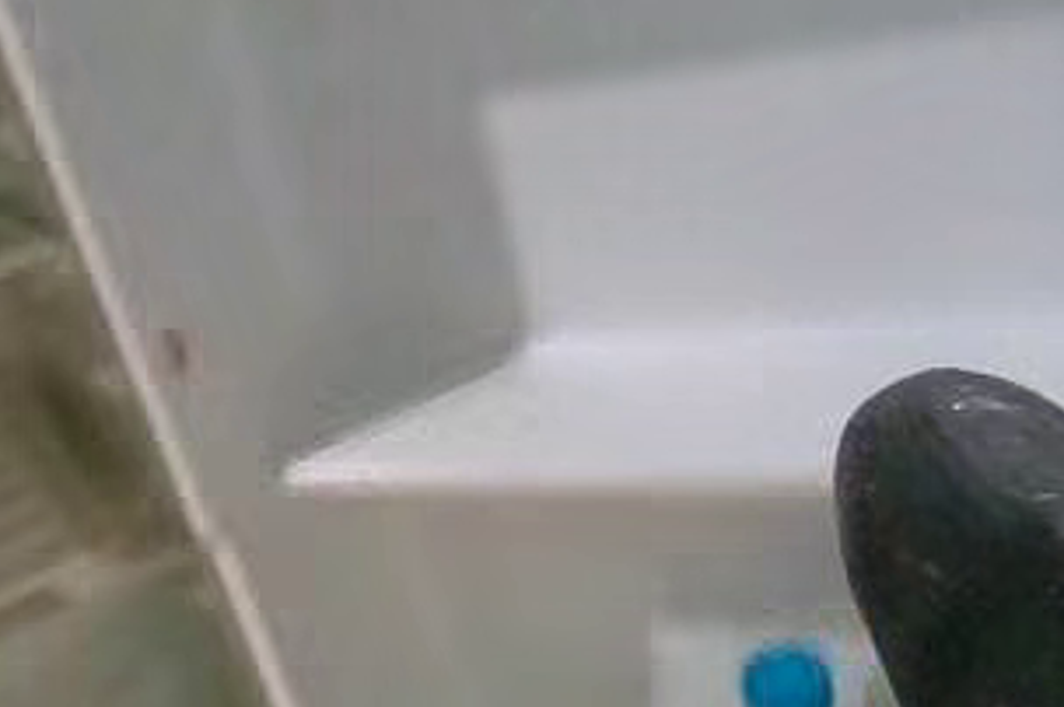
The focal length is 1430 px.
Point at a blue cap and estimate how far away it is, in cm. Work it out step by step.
Position in the image: (785, 680)
Opposite edges: (743, 684), (831, 684)
Size in pixels = 831 − 743 = 88 px
Physical size ≈ 3.0 cm
Depth = focal length × physical size ÷ size in pixels = 1430 × 3.0 ÷ 88 = 48.8 cm
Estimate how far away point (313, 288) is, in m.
0.510
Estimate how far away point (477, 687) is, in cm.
56.7
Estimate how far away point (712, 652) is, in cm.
55.2
